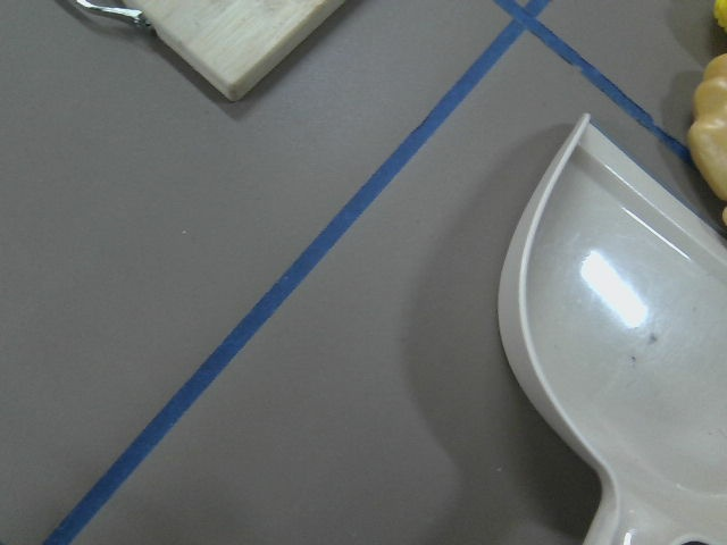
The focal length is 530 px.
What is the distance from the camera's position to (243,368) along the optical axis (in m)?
0.269

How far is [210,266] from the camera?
10.83 inches

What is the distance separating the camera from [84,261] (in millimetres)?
268

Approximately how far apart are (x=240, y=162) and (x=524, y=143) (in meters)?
0.161

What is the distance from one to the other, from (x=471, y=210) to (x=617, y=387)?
0.125 meters

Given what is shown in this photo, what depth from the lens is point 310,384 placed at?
0.891 ft

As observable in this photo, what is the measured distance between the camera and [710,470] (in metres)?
0.286

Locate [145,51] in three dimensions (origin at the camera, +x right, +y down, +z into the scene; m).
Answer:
(-0.119, -0.123, 0.289)

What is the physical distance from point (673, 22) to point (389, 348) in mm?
273

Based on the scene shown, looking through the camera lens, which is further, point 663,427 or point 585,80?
point 585,80

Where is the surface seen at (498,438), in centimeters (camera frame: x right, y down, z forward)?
(7.0, 8.6, 27.7)

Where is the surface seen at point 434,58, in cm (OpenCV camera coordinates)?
(4.1, -12.7, 30.8)

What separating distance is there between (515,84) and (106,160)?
0.233m

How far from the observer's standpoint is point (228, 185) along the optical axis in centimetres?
28.3

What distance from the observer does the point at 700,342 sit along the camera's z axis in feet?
0.973

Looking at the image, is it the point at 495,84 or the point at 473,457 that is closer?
the point at 473,457

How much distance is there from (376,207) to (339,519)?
0.533ft

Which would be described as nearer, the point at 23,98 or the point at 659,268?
the point at 23,98

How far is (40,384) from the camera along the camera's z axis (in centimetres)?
25.7

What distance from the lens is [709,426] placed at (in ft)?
0.950

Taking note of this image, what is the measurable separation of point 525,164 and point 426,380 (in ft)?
0.447
